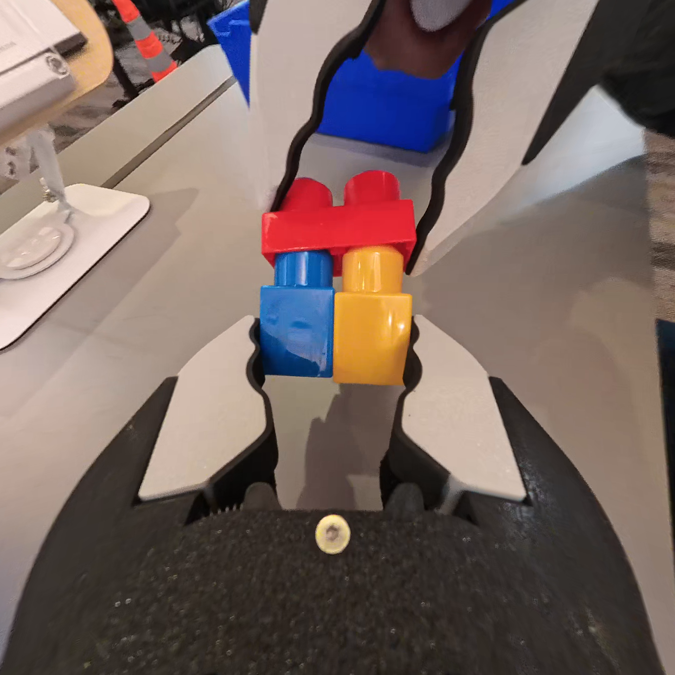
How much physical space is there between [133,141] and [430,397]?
58.4 cm

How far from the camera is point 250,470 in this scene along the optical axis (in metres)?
0.068

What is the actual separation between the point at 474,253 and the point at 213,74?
0.614 meters

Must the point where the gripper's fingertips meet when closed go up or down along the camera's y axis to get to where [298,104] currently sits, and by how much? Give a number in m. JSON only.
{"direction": "up", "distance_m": 0.068}

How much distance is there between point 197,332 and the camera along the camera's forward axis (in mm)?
242

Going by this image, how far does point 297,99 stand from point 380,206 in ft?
0.149

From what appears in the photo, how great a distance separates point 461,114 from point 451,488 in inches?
4.75

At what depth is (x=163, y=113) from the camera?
0.470 metres

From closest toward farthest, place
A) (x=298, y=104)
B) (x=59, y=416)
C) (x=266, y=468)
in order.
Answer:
(x=266, y=468)
(x=298, y=104)
(x=59, y=416)

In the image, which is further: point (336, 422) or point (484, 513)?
point (336, 422)

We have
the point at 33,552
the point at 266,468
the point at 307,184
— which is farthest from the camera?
the point at 33,552

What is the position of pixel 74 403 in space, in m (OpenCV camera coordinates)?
(-0.207, 0.052, 0.223)

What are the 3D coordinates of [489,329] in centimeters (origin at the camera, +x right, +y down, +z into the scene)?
(11.2, -0.6, 20.8)

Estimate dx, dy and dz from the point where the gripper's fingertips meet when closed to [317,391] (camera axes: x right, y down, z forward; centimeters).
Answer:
(-1.3, 4.8, 5.9)

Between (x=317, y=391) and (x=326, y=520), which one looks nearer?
(x=326, y=520)

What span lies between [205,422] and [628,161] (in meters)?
0.420

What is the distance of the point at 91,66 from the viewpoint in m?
0.244

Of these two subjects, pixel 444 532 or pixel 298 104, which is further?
pixel 298 104

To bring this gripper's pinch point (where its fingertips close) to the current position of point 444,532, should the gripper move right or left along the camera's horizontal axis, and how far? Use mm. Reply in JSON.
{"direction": "right", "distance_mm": 20}

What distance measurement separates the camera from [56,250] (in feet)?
1.015

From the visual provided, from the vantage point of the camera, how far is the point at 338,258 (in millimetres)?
127

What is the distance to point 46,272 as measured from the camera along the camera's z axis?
11.81 inches

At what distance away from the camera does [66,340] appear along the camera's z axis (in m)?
0.256

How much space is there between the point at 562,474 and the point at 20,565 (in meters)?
0.286

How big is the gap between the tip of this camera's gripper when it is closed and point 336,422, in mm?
81

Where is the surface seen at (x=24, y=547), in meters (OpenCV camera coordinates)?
(-0.194, 0.131, 0.176)

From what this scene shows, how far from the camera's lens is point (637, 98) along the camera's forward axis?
0.692ft
